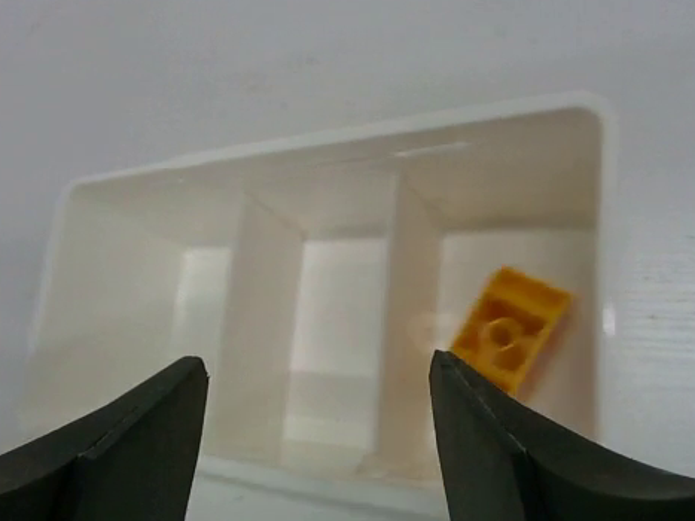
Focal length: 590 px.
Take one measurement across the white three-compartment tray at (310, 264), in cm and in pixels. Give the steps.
Real span ≈ 14.8 cm
Opposite edges: (304, 490), (326, 131)
Span in the image = √((326 − 304)² + (490 − 131)²) = 360 px
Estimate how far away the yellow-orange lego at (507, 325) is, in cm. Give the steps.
Real span ≈ 3.3 cm
Opposite edges: (473, 306), (544, 346)
Span in the image = √((544 − 473)² + (346 − 306)²) = 81 px
Distance = focal length × real span ÷ span in the image = 590 × 3.3 ÷ 81 = 24.0 cm
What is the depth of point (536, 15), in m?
0.321
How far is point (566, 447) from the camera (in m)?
0.086
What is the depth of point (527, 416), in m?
0.099
